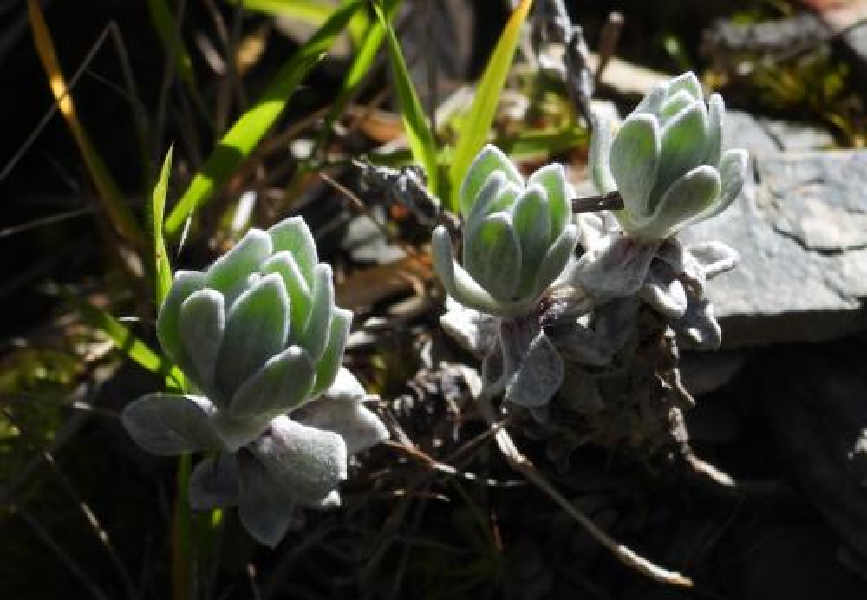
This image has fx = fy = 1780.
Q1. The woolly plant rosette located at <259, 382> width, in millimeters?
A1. For the woolly plant rosette located at <259, 382>, the width is 37 mm.

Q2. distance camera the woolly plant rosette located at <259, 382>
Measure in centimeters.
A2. The estimated depth of the woolly plant rosette located at <259, 382> from the camera is 20.5 cm.

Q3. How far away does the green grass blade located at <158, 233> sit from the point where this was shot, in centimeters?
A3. Relative to the camera, the green grass blade located at <158, 233> sits at a depth of 22.3 cm.

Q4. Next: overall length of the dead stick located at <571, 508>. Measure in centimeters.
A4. Taking its longest dimension, the dead stick located at <571, 508> measures about 4.0 cm.

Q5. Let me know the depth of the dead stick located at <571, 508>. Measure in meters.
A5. Relative to the camera, the dead stick located at <571, 508> sits at a depth of 0.247 m.

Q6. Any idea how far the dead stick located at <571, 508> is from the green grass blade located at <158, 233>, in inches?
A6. A straight line from the dead stick located at <571, 508> to the green grass blade located at <158, 233> would be 2.7 in long.

